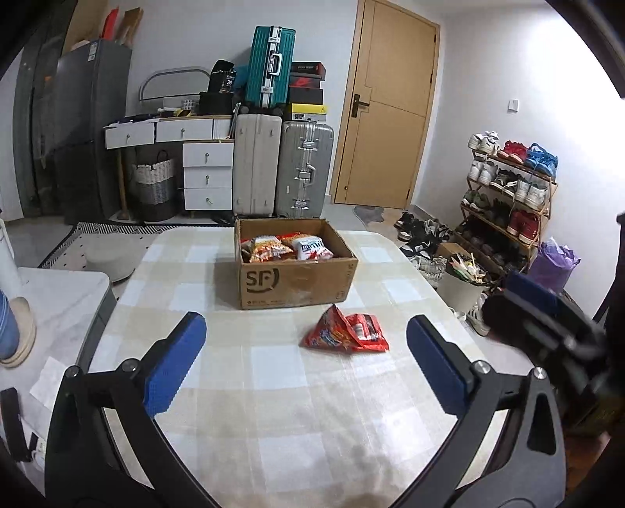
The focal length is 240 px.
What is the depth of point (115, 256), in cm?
133.4
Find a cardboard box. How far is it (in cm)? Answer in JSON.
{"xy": [274, 284], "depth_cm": 51.2}
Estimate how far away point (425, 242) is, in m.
2.072
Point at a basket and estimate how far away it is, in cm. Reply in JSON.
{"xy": [146, 173], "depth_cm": 158.2}
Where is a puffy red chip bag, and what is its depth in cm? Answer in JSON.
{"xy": [335, 332], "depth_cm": 46.8}
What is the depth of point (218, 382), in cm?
37.0
